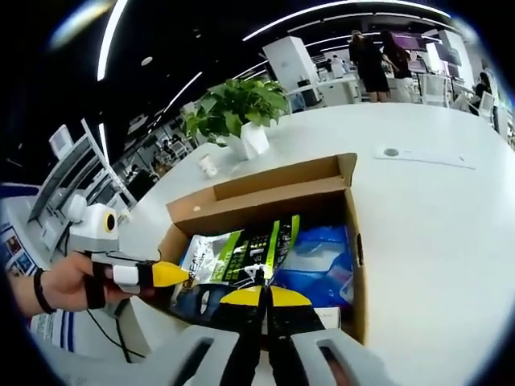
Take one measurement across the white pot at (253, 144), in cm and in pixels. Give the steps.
Real size ~ 13.0 cm
Edge pixels: (233, 151), (264, 132)
Apparent size = sqrt((264 - 233)**2 + (151 - 132)**2) = 36 px
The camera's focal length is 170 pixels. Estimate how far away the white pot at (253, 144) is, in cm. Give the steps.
Distance from the camera = focal length * real size / apparent size = 170 * 13.0 / 36 = 61.4 cm
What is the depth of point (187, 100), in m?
4.840
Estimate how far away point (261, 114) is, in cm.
48.1
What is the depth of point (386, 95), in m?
1.581
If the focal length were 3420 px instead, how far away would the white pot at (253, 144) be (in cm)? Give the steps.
Distance from the camera = focal length * real size / apparent size = 3420 * 13.0 / 36 = 1235.0 cm
